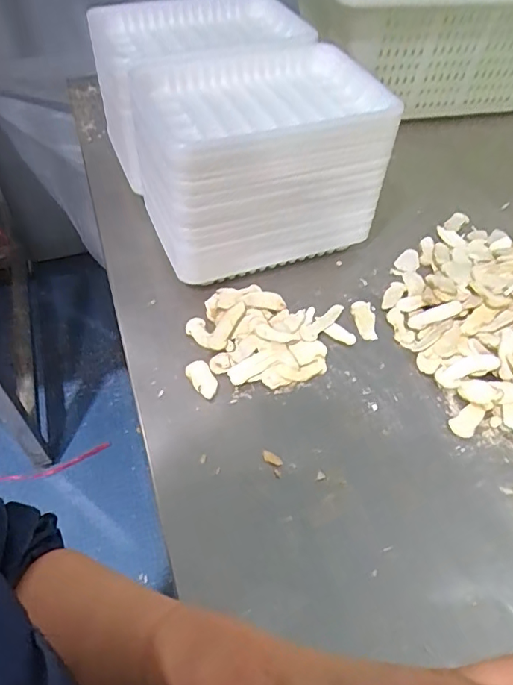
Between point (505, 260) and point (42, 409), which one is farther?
point (42, 409)

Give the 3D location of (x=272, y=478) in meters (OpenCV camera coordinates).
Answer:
(0.014, 0.116, 0.443)

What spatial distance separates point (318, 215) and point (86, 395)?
99.0 cm

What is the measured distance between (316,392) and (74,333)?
1132 millimetres

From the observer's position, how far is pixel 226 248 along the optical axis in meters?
0.535

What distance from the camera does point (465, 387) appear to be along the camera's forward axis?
1.649ft

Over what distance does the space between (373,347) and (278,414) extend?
0.432 feet

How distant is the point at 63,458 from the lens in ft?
3.964

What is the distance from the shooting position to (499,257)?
1.877 feet

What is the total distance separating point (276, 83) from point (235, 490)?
0.423 m

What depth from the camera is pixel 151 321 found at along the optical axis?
54.7cm

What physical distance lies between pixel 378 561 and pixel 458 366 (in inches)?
8.28

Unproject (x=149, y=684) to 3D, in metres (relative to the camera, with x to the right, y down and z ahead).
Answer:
(-0.053, 0.168, 0.255)

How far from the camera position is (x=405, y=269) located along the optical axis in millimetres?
604

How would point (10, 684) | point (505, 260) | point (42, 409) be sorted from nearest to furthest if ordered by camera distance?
point (10, 684) → point (505, 260) → point (42, 409)

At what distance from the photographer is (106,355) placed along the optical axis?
1.418 meters

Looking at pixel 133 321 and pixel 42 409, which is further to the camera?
pixel 42 409

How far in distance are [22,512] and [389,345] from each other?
0.371m

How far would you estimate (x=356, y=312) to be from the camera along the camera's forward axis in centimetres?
56.3

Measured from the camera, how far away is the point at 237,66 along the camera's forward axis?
1.826ft

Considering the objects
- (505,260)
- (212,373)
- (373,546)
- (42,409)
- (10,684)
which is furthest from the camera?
(42,409)

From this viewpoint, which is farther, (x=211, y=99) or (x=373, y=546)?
(x=211, y=99)

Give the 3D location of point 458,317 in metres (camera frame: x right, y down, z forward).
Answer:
(0.209, -0.026, 0.537)
